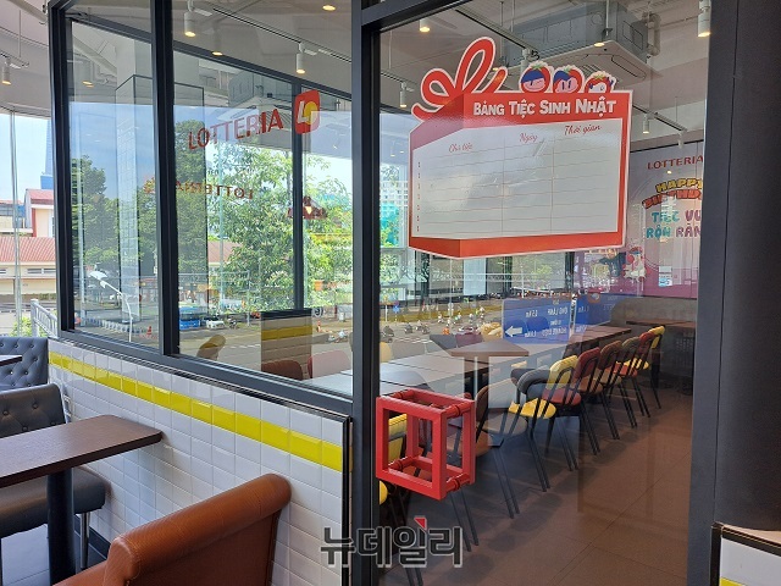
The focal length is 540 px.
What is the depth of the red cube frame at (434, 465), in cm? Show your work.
Opposite edges: (428, 390), (428, 497)
True span ≈ 27.4 cm
Span in pixels = 497 - 390 = 107 px
Distance from the camera = focal length * true span / span in pixels = 540 * 27.4 / 107 = 138.3 cm
